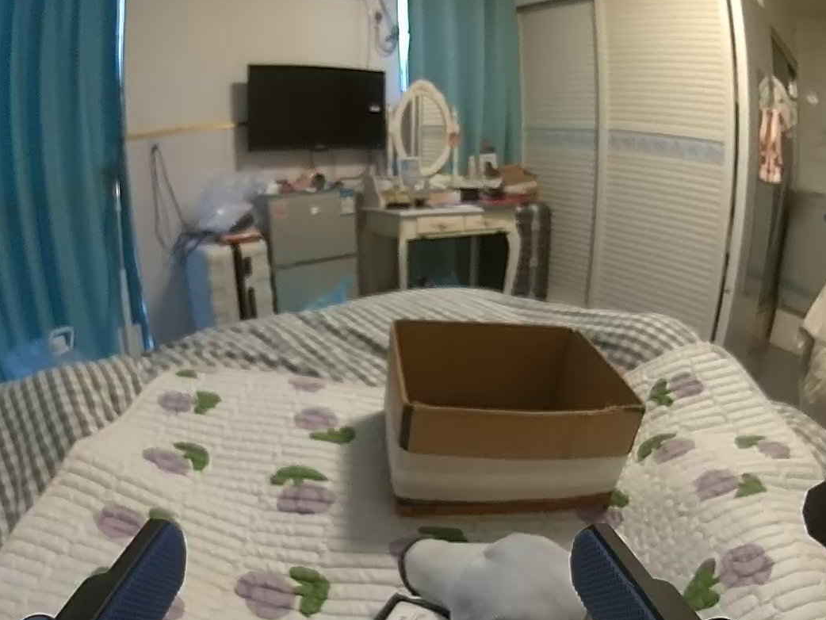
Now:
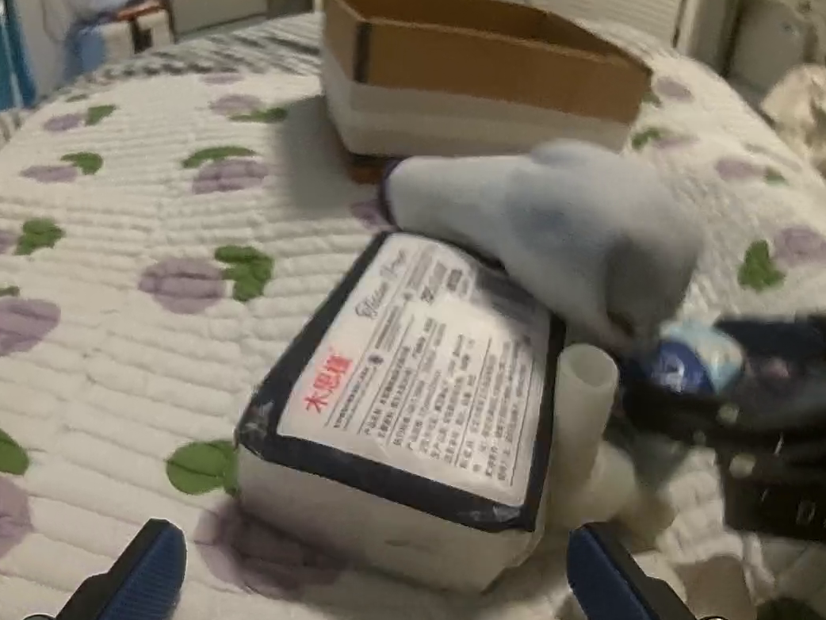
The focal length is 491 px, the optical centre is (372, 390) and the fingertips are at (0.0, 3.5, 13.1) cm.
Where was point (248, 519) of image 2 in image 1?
out of view
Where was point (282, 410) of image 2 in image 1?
out of view
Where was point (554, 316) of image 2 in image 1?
out of view
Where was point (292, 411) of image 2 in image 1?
out of view
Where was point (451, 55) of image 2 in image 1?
[472, 430]
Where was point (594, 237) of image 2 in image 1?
[483, 619]
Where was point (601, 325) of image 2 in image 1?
out of view
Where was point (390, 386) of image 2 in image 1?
out of view
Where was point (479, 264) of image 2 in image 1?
out of view
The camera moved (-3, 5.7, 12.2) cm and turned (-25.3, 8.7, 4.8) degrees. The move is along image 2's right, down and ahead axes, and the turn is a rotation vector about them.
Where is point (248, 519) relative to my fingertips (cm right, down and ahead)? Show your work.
In image 1: out of view, so can't triangulate
Depth ≈ 14.7 cm
Right of the camera ≈ -3.9 cm
Down from the camera ≈ 4.0 cm
Offset = (right, down, depth) − fingertips = (-3.9, 4.0, 14.7) − (0.0, 3.5, 13.1) = (-3.9, 0.5, 1.6) cm
Would closing now pinch that exact spot? maybe
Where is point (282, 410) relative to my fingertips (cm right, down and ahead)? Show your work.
In image 1: out of view, so can't triangulate
Depth ≈ 12.6 cm
Right of the camera = (x − centre x) × depth ÷ focal length = (282 − 372) × 12.6 ÷ 491 = -2.3 cm
Down from the camera = (y − centre y) × depth ÷ focal length = (410 − 390) × 12.6 ÷ 491 = 0.5 cm
Offset = (right, down, depth) − fingertips = (-2.3, 0.5, 12.6) − (0.0, 3.5, 13.1) = (-2.3, -3.0, -0.5) cm
Would closing now pinch that exact spot? no
